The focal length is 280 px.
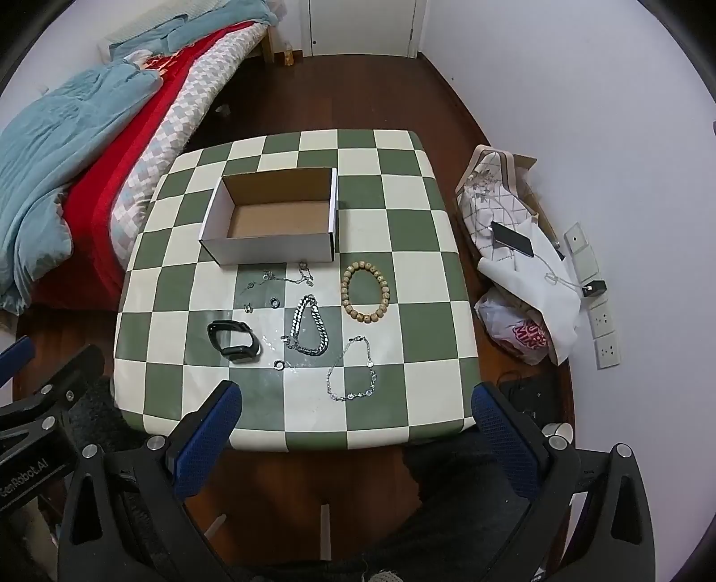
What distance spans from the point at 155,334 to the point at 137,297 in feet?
0.286

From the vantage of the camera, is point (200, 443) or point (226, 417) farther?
point (226, 417)

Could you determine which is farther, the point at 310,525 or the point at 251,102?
the point at 251,102

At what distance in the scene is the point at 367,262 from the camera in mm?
388

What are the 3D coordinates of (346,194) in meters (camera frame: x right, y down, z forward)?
(-0.017, -0.182, 0.431)

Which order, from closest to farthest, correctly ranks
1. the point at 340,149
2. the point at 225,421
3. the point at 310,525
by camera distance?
the point at 225,421 → the point at 340,149 → the point at 310,525

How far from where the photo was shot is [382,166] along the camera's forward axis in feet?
1.505

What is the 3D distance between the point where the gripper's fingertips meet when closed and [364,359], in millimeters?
216

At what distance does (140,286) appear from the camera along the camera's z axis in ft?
1.189

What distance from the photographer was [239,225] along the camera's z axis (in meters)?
0.402

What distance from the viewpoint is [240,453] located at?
0.665m

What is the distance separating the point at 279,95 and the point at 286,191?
144.7cm

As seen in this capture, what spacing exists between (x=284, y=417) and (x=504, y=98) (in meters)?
1.368

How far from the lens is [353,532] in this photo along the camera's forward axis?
0.599 metres

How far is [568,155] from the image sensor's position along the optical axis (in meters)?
0.588

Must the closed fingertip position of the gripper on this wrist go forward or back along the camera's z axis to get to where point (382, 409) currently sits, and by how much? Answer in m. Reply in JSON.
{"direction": "forward", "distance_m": 0.192}

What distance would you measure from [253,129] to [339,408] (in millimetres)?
1406

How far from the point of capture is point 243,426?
0.305 m

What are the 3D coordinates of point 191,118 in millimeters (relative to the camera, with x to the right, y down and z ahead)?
(-488, -550, 570)

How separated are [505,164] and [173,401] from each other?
1.015 metres

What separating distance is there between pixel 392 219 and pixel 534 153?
819 mm

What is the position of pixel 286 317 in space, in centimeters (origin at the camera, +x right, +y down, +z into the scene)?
(-9.2, 1.7, 35.7)

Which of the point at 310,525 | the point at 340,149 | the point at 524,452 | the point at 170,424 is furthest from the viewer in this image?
the point at 310,525

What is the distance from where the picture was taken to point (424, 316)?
0.364m

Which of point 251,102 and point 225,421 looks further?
point 251,102

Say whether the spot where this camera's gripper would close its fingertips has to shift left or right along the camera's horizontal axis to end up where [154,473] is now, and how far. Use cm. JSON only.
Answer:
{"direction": "left", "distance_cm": 5.4}

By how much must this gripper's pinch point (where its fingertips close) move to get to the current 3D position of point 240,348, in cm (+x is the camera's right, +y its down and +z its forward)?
(-14.1, 1.7, 18.3)
